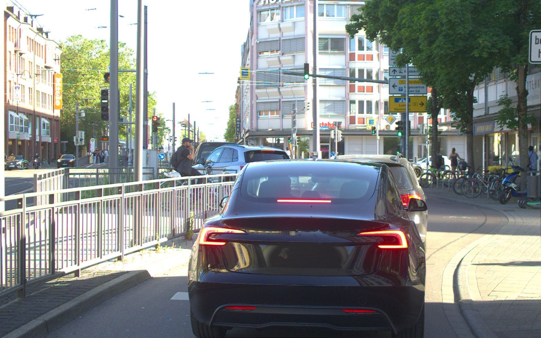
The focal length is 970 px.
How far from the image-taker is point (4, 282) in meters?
8.23

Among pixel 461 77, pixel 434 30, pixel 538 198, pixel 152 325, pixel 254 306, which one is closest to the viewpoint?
pixel 254 306

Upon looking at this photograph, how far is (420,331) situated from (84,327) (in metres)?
2.89

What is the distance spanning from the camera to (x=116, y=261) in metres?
11.7

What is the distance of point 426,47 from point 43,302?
27.0 meters

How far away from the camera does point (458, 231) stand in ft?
59.5

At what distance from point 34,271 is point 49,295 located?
1.03 feet

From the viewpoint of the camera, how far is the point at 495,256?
1405 centimetres

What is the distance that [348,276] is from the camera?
679cm

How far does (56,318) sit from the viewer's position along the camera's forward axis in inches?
316

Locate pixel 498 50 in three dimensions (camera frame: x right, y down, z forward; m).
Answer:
(6.56, -3.26, 27.49)

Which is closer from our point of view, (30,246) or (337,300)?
(337,300)

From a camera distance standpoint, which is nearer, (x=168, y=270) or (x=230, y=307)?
(x=230, y=307)

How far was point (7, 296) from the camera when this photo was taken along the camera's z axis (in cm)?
829

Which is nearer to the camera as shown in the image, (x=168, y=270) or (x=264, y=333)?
(x=264, y=333)

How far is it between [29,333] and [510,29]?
2567 centimetres

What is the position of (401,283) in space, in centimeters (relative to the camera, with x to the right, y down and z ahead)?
(95, 84, 690)

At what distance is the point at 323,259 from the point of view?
6.88m

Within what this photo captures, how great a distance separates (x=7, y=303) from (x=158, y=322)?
140 cm

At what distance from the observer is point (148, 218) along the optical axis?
12.4 meters

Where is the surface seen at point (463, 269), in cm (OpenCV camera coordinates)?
(255, 134, 1261)

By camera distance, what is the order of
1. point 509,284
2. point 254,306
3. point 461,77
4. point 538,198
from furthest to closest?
point 461,77 → point 538,198 → point 509,284 → point 254,306

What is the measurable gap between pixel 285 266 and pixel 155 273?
4.66 meters
